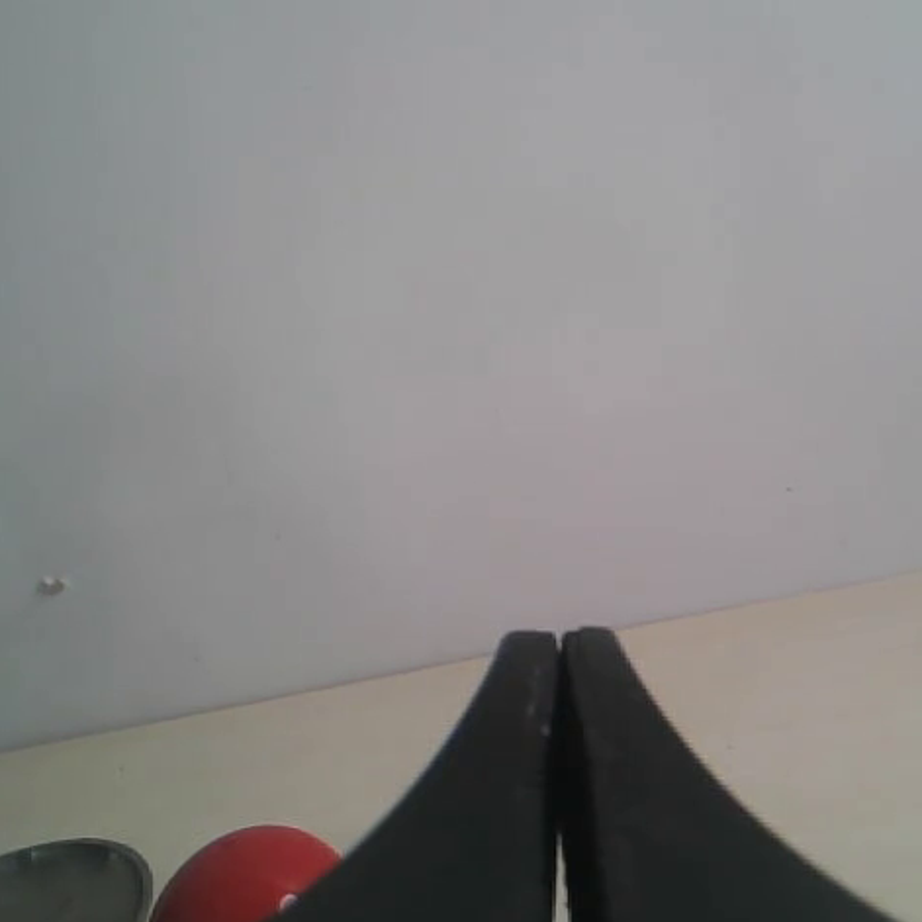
Quick one: lateral offset from the jaws to the red button located at <239, 877>? Measure in inches. Digits only. Use signs: + is right. Answer: -5.1
